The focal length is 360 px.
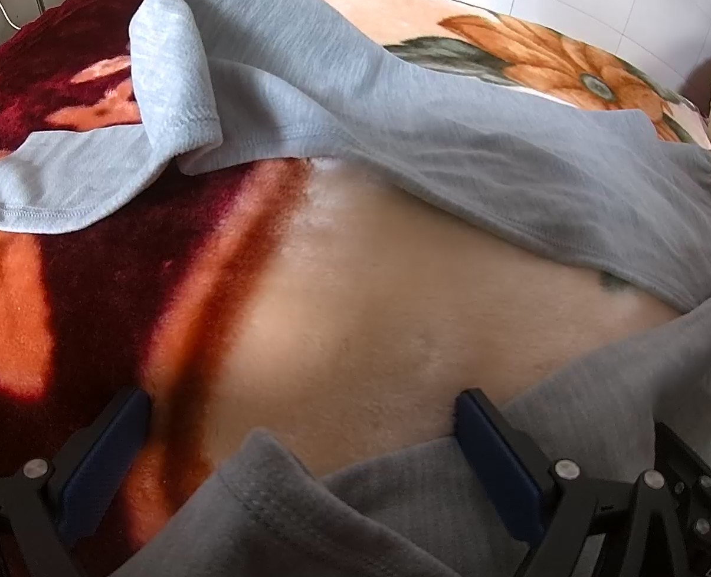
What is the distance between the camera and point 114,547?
6.4 centimetres

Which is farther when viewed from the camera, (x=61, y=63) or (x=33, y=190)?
(x=61, y=63)

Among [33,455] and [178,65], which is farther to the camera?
[178,65]

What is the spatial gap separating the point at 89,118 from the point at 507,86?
13.57 inches

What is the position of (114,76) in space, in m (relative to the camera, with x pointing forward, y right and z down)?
(0.213, -0.191, -0.179)

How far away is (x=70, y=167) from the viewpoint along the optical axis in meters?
0.14

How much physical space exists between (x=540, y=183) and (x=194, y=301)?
0.564 feet

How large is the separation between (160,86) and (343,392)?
5.01 inches

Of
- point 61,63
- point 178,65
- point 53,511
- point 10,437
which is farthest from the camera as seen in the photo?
point 61,63

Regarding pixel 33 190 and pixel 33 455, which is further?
pixel 33 190

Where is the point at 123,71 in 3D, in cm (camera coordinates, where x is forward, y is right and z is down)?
(21.8, -18.7, -18.7)

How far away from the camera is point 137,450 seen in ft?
0.26

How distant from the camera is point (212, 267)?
0.12 m

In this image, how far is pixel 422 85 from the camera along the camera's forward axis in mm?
227

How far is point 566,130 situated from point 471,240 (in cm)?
17.4

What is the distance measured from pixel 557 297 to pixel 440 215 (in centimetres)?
6.0

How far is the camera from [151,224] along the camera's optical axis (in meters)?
0.12

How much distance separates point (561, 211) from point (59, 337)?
0.710 ft

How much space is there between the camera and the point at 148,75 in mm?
109

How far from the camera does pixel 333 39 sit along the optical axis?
0.601 feet

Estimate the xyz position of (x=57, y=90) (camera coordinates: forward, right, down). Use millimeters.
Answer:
(193, -242, -171)

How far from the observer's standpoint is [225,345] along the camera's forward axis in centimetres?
10.3

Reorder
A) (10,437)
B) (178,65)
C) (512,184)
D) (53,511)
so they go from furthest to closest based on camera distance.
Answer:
1. (512,184)
2. (178,65)
3. (10,437)
4. (53,511)
